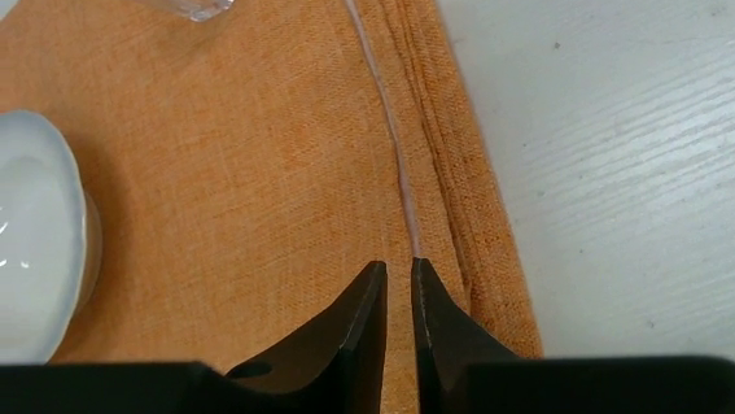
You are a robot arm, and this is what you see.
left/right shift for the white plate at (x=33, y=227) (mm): 258 left
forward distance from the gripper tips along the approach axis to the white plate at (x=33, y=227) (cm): 13.1
